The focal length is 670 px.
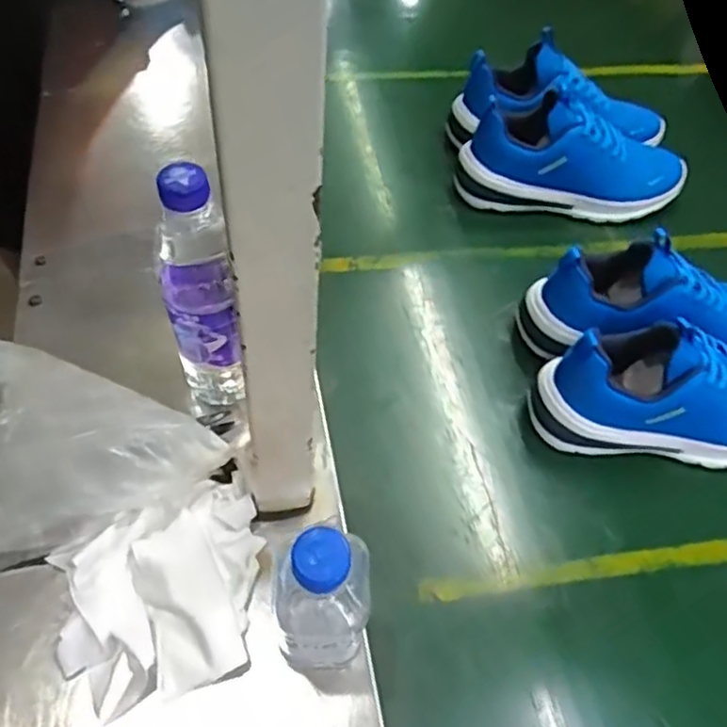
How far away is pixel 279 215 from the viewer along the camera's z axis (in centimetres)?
27.7

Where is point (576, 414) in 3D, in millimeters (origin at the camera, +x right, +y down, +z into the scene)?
(182, 44, 572)

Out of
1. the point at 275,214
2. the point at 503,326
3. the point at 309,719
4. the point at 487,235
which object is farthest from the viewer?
the point at 487,235

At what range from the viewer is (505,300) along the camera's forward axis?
714 millimetres

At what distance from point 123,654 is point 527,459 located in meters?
0.371

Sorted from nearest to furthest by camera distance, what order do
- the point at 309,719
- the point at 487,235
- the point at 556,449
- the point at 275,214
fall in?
1. the point at 275,214
2. the point at 309,719
3. the point at 556,449
4. the point at 487,235

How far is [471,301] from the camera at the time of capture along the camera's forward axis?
70.9 cm

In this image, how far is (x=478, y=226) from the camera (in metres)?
0.830

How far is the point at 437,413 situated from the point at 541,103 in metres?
0.385

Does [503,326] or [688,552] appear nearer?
[688,552]

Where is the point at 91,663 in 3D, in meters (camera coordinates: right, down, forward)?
(-0.183, 0.202, 0.452)

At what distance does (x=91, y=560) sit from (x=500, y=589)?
31.2cm

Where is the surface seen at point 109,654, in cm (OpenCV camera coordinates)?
(-17.2, 19.7, 45.5)

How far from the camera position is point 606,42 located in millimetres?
1495

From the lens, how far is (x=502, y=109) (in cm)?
71.1

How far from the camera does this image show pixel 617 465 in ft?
1.993

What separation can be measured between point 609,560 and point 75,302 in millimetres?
540

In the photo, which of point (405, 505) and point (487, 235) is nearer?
point (405, 505)

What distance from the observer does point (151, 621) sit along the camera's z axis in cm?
47.0

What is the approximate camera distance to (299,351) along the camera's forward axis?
0.358 metres

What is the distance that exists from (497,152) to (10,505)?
57.7 cm

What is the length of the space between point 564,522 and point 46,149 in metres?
0.712

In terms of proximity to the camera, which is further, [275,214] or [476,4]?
[476,4]
